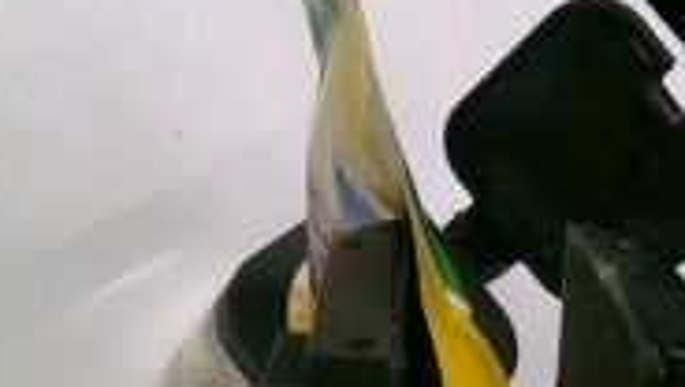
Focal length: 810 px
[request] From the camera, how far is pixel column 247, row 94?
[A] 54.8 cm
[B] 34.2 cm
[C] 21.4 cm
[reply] [B]
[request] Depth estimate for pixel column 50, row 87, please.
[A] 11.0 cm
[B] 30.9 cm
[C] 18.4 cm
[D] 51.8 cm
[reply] [B]
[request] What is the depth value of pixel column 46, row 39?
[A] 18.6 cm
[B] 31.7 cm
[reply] [B]
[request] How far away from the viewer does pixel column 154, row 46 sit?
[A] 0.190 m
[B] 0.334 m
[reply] [B]
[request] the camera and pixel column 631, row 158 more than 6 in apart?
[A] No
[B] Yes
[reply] [B]
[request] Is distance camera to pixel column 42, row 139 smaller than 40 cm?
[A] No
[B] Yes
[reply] [B]
